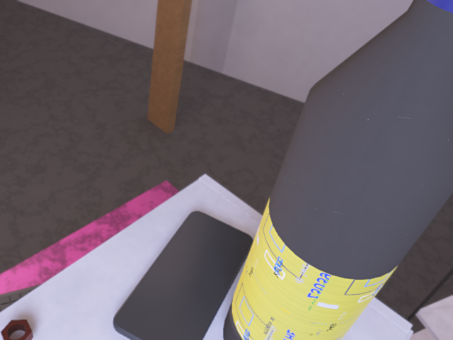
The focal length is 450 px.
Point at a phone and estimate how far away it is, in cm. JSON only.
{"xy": [185, 282], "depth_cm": 39.7}
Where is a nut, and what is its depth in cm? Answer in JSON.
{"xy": [15, 327], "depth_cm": 34.3}
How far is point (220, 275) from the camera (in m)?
0.41
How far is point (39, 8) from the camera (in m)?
3.31
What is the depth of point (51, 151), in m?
2.25
